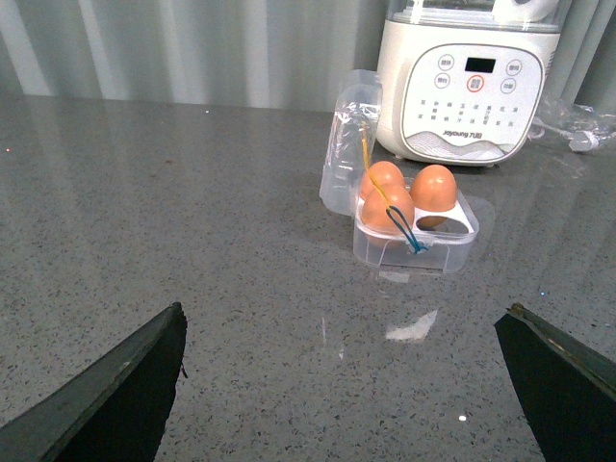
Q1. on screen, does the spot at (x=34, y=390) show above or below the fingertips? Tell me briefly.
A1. In the image, the spot at (x=34, y=390) is below the fingertips.

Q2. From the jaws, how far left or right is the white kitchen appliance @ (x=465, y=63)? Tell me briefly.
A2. Estimate: 0.167 m right.

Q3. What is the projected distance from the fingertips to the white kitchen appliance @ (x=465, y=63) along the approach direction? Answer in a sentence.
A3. It's 0.385 m.

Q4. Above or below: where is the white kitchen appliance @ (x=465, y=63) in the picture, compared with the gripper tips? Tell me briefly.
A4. In the picture, the white kitchen appliance @ (x=465, y=63) is above the gripper tips.

